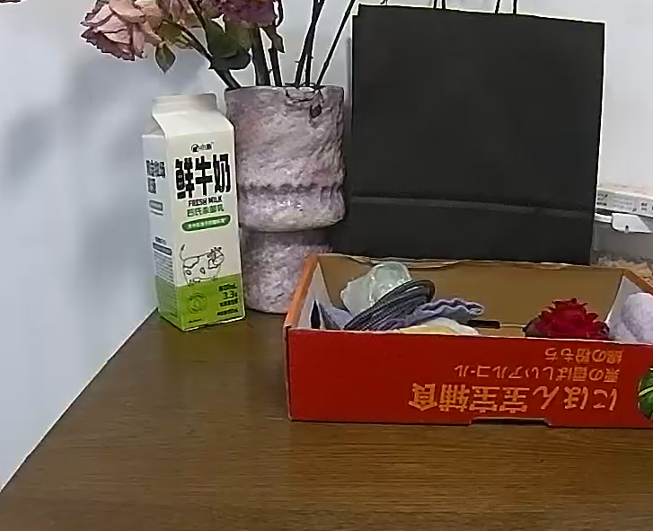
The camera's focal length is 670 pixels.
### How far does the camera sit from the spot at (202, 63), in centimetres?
It's 76.4 cm away.

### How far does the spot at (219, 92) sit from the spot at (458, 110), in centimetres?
Straight line: 28.4 cm.

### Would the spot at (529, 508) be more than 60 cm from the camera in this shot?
no

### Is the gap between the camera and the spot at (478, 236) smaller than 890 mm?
yes

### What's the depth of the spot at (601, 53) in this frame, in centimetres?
It's about 61.1 cm away.

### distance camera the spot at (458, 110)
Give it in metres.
Somewhere near 0.653 m.

